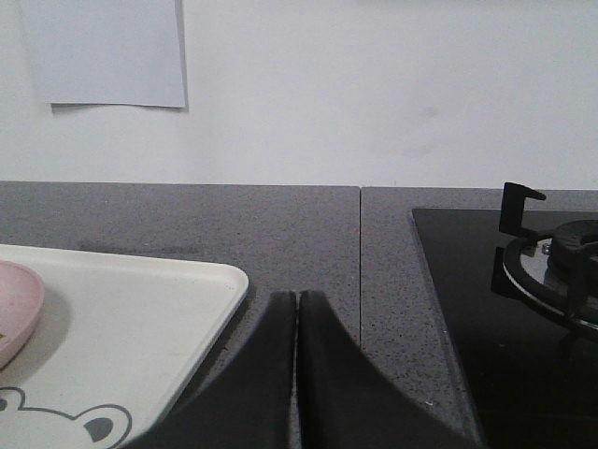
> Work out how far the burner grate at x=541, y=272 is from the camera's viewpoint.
363 mm
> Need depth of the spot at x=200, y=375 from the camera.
280 mm
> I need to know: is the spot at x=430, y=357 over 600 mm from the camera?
no
